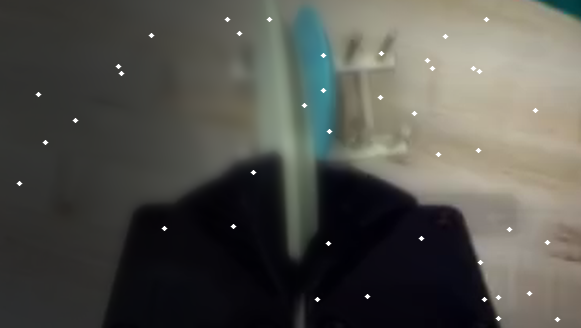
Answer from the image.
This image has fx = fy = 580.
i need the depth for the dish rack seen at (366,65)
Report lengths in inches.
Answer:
Approximately 17.4 inches.
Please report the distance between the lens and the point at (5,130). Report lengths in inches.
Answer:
Approximately 17.3 inches.
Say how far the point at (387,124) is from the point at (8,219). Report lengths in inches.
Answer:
Approximately 11.5 inches.
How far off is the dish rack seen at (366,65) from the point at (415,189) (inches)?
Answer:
Approximately 4.0 inches.
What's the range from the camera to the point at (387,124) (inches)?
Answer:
Approximately 17.7 inches.
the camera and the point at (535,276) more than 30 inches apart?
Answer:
No.
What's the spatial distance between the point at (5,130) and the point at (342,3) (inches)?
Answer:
Approximately 11.0 inches.
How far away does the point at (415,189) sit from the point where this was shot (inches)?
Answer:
Approximately 17.5 inches.
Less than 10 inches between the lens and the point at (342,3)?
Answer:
No.
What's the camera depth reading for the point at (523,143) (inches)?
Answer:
Approximately 17.8 inches.
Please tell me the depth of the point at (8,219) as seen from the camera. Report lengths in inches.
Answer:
Approximately 17.0 inches.
